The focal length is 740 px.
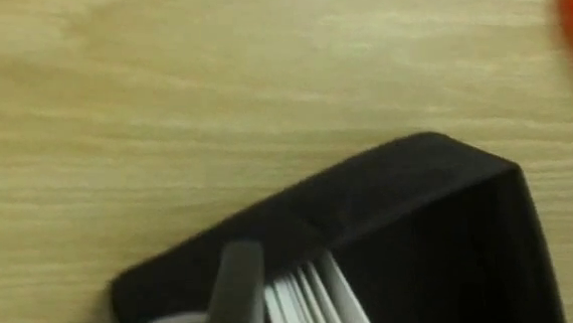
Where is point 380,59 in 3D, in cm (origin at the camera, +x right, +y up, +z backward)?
(4.2, 4.5, -32.9)

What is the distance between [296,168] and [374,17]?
75 mm

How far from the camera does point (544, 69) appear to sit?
0.362 m

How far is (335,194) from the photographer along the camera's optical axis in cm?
29.9

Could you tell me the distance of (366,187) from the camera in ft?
0.971

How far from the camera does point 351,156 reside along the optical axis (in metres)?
0.335

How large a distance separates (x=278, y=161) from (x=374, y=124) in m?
0.048

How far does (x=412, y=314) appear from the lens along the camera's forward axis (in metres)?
0.359

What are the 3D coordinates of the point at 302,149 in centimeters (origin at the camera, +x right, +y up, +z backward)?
(0.7, 0.5, -32.6)

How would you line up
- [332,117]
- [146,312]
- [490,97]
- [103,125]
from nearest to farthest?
1. [146,312]
2. [103,125]
3. [332,117]
4. [490,97]

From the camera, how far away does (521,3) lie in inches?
13.71

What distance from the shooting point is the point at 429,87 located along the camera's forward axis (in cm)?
34.1

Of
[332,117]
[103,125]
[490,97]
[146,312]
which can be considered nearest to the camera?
[146,312]

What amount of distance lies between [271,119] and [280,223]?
0.166 feet

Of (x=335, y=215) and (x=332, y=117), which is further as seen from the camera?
(x=332, y=117)

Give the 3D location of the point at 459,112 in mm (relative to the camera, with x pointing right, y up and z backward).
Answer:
(83, 24, -350)

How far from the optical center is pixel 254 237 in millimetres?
288

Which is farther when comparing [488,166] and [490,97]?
[490,97]

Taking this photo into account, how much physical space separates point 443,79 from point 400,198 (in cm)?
9.0

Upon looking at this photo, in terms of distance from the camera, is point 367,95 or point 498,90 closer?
point 367,95

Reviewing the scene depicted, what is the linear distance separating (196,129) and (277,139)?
36mm

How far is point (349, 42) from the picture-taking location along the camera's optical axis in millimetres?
322

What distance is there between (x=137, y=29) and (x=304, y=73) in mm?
72
